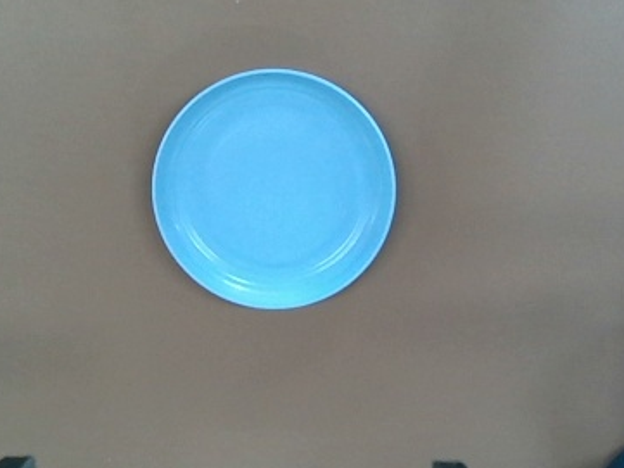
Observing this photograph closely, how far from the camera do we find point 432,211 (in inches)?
22.85

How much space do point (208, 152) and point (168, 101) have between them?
0.176ft

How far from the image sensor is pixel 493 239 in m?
0.589

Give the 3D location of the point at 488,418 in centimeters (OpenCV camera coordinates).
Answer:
(16.4, 17.2, 63.0)

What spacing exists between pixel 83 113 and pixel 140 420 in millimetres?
284

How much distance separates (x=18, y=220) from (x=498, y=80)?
16.65 inches

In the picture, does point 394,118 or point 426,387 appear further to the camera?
point 426,387

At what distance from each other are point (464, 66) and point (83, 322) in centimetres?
39.5

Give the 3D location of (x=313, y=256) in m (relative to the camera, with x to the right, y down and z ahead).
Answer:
(0.001, 0.019, 0.579)

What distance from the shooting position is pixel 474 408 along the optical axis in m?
0.627

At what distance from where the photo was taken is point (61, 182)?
0.560 meters

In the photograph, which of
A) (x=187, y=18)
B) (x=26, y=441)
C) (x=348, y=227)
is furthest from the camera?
(x=26, y=441)

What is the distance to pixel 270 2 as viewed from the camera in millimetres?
534

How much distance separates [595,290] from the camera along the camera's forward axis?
1.981 feet

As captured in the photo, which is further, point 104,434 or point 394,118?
point 104,434

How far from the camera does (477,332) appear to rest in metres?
0.609

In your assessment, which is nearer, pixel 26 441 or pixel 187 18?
pixel 187 18

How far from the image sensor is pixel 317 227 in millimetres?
573

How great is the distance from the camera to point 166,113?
1.806ft

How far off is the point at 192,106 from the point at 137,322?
20.0 cm

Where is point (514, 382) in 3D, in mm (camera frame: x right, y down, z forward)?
(185, 137, 622)

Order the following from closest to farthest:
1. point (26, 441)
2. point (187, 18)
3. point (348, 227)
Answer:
point (187, 18)
point (348, 227)
point (26, 441)

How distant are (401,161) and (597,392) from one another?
287 mm
